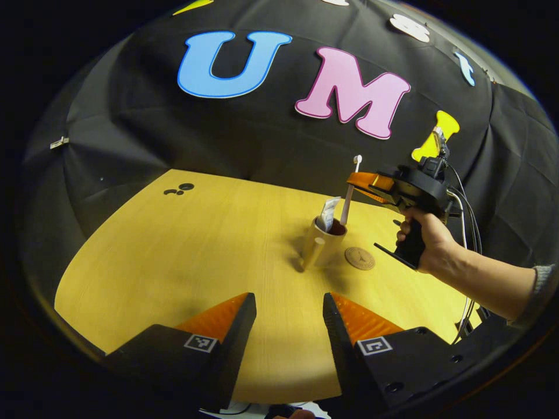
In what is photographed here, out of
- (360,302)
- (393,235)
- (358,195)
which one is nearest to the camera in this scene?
(360,302)

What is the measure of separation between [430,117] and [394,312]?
752mm

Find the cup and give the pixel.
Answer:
(324, 243)

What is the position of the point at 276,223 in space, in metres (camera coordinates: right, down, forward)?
(-0.009, 0.043, 0.511)

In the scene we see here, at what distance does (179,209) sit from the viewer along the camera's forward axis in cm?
46.0

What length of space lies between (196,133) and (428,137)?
863 mm

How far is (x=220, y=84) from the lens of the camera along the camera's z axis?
16.08 inches

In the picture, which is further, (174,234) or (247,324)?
(174,234)

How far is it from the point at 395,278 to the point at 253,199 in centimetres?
50.0

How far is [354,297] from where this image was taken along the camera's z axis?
32.6 cm

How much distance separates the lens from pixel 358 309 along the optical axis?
105mm

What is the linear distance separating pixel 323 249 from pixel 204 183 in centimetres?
47.5

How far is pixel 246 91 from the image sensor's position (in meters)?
0.44

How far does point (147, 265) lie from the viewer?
0.927 ft

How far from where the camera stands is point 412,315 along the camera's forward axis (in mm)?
287

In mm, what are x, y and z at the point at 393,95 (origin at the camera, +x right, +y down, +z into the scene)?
(370, -443, 421)

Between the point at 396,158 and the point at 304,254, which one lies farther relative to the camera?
the point at 396,158

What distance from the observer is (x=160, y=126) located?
0.49 meters
